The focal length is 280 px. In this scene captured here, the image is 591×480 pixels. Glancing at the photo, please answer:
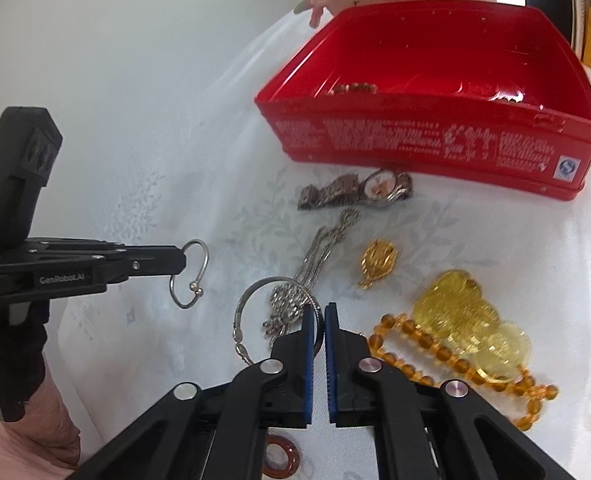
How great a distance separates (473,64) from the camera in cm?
21.3

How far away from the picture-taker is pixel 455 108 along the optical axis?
0.120 meters

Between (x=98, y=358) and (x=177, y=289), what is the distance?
169mm

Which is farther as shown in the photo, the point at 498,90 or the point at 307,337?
the point at 498,90

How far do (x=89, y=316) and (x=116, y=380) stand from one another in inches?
5.34

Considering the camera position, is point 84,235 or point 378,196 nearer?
point 378,196

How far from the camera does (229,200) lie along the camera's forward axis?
261 mm

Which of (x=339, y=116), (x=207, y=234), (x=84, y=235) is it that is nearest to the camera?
(x=339, y=116)

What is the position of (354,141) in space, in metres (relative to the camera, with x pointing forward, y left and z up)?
(0.185, -0.041, 0.070)

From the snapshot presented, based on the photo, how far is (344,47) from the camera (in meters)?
0.285

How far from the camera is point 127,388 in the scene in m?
0.211

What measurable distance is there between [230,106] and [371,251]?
338mm

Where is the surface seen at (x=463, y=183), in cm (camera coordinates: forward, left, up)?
(16.2, -11.3, 3.9)

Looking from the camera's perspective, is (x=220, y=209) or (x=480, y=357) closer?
(x=480, y=357)

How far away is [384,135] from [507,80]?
0.587ft

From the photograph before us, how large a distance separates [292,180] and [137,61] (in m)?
0.668

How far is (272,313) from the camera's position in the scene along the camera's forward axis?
18.0 centimetres

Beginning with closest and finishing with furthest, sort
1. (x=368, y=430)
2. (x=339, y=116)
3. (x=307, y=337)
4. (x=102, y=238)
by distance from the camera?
(x=307, y=337) < (x=368, y=430) < (x=339, y=116) < (x=102, y=238)

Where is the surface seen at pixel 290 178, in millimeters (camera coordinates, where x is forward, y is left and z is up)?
(236, 5, 53)

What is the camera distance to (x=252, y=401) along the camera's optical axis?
0.064 metres

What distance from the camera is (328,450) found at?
12.1 cm

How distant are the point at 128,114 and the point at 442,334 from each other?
678mm

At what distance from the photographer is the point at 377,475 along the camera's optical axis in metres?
0.102
